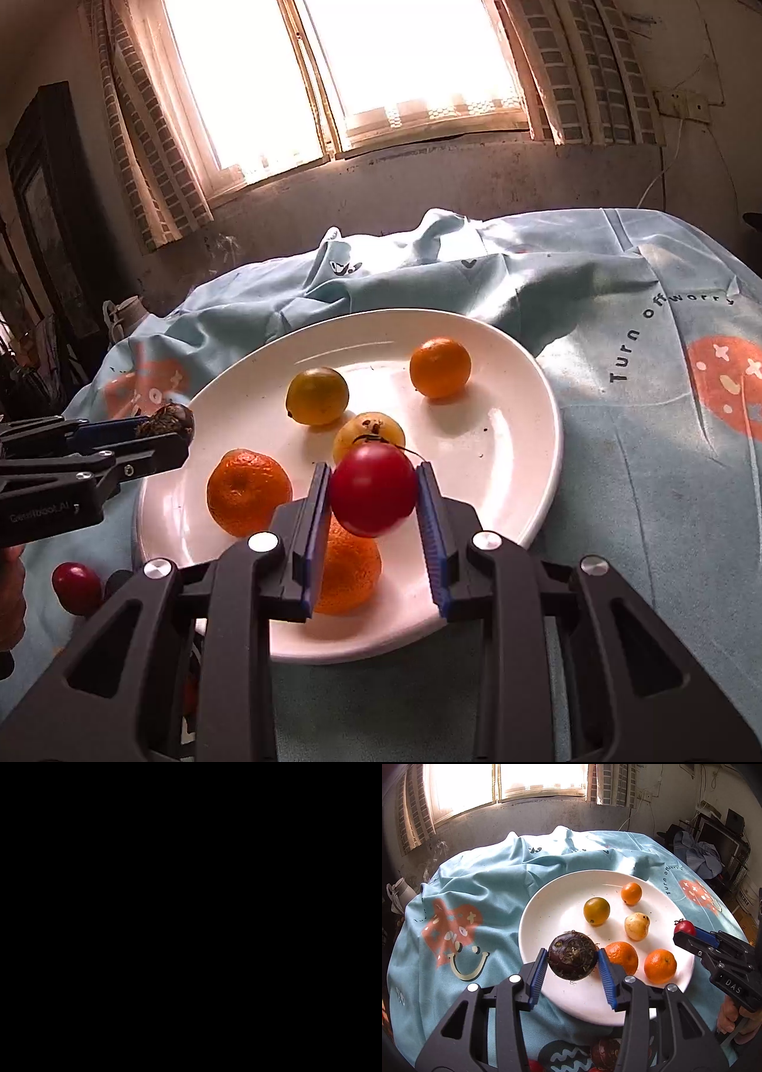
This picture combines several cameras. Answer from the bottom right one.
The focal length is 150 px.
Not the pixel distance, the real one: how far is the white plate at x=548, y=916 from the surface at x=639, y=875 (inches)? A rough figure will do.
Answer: 9in
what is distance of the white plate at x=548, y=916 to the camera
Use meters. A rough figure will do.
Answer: 0.22m
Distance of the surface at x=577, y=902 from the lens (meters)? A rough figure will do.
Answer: 0.24m
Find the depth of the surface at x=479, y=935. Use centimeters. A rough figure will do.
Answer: 18cm
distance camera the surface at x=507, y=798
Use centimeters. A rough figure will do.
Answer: 58cm
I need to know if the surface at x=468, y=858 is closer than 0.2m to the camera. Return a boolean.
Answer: false
